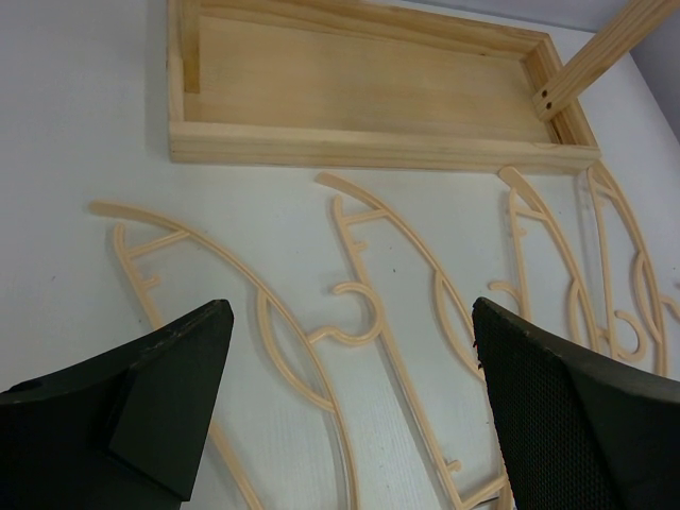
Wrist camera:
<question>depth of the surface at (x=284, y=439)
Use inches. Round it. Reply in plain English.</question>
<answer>Seen from the camera, the surface at (x=284, y=439) lies at a depth of 15 inches.</answer>
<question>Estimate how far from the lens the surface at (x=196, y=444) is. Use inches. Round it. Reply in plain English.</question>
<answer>Measured from the camera, the surface at (x=196, y=444) is 5 inches away.</answer>
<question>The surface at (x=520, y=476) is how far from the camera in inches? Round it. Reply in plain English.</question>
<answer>Along the camera's viewing axis, the surface at (x=520, y=476) is 4 inches out.</answer>
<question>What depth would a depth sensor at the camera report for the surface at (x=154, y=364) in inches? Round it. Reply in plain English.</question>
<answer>The depth of the surface at (x=154, y=364) is 4 inches.</answer>
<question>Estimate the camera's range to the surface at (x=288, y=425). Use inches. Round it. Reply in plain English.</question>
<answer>The z-distance from the camera to the surface at (x=288, y=425) is 15 inches.</answer>
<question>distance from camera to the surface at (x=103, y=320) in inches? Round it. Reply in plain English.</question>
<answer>From where the picture was taken, the surface at (x=103, y=320) is about 14 inches away.</answer>
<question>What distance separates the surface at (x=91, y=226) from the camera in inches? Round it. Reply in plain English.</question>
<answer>The camera sees the surface at (x=91, y=226) at a depth of 15 inches.</answer>
